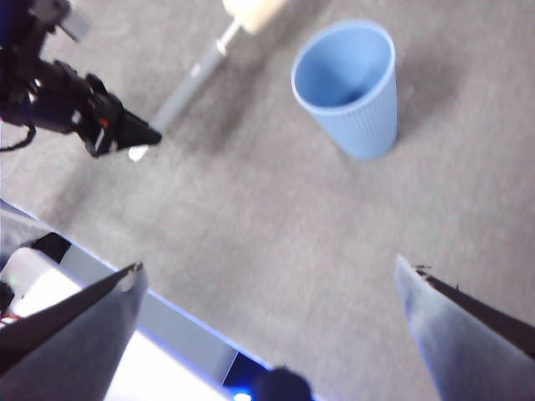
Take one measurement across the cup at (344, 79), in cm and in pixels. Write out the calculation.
True span ~ 11.3 cm
Endpoints: (344, 21), (344, 151)
Apparent span = 151 - 21 = 130 px
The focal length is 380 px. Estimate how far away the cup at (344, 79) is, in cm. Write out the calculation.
Distance from the camera = focal length * true span / apparent span = 380 * 11.3 / 130 = 33.0 cm
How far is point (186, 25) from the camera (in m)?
0.578
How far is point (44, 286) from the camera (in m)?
0.521
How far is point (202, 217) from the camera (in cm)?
43.8
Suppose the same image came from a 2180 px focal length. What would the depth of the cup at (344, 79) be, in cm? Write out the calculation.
Distance from the camera = focal length * true span / apparent span = 2180 * 11.3 / 130 = 189.5 cm
